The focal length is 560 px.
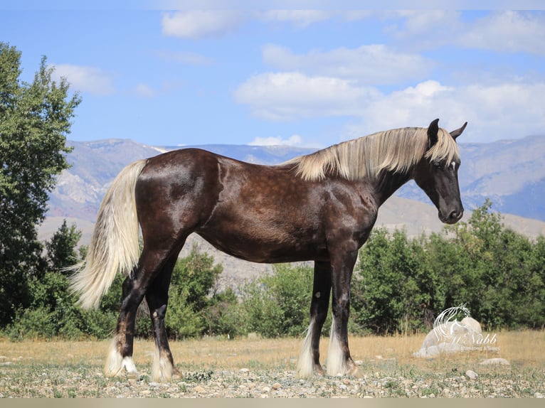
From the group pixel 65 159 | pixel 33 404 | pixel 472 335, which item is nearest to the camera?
pixel 33 404

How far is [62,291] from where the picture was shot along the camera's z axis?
20.4 m

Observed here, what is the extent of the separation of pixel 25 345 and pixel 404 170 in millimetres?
12203

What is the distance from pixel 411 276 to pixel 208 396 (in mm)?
14963

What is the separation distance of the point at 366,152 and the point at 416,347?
8027 millimetres

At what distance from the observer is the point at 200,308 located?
69.4 ft

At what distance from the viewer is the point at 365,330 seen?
19.3m

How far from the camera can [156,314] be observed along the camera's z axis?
23.2 feet

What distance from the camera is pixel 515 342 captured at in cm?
1443

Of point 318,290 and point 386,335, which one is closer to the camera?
point 318,290

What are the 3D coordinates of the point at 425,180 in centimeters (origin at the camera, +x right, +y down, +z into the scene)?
(207, -32, 760)

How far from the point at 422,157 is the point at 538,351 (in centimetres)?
786

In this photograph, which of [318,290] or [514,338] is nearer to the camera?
[318,290]

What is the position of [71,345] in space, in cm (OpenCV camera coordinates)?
(-554, 389, 1545)

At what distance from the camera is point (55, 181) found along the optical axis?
21.7 metres

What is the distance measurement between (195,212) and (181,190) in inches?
12.4

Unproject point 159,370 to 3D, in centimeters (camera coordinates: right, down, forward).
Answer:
(-138, 203, 682)

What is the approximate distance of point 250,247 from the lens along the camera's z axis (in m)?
7.06

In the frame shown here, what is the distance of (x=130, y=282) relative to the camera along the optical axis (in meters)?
6.97

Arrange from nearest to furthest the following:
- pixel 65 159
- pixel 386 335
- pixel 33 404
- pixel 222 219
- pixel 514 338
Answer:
pixel 33 404, pixel 222 219, pixel 514 338, pixel 386 335, pixel 65 159

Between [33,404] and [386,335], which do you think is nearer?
[33,404]

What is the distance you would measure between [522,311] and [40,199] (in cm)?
1796

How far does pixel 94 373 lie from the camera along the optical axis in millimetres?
7238
